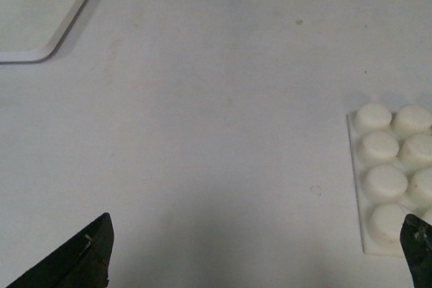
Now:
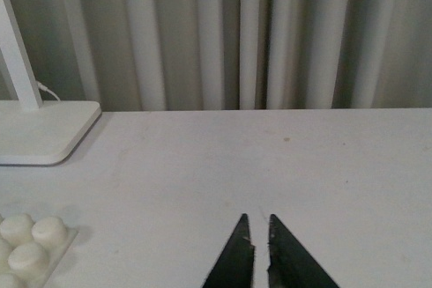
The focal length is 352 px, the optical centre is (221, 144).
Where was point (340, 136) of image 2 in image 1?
[362, 16]
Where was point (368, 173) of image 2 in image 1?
[391, 60]
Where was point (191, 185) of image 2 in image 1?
[190, 79]
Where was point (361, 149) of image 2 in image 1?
[385, 32]
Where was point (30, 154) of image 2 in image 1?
[11, 50]
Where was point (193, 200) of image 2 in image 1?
[192, 96]
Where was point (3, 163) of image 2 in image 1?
out of view
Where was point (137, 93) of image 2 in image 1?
out of view
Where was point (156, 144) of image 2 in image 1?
[150, 32]
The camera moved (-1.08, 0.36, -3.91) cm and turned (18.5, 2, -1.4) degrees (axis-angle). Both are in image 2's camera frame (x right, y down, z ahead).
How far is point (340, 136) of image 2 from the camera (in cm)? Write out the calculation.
Same point in image 1: (362, 16)
Lens distortion: small
Without the rotation = (362, 16) rotated by (-18.5, -2, 1.4) degrees = (342, 139)
Shift in y = 139 - 136 = 3 px, too small to triangulate
Depth ≈ 50.6 cm
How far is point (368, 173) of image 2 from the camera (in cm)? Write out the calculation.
Same point in image 1: (391, 60)
Lens distortion: small
Without the rotation = (391, 60) rotated by (-18.5, -2, 1.4) degrees = (373, 180)
Shift in y = 180 - 173 = 7 px, too small to triangulate
Depth ≈ 42.4 cm
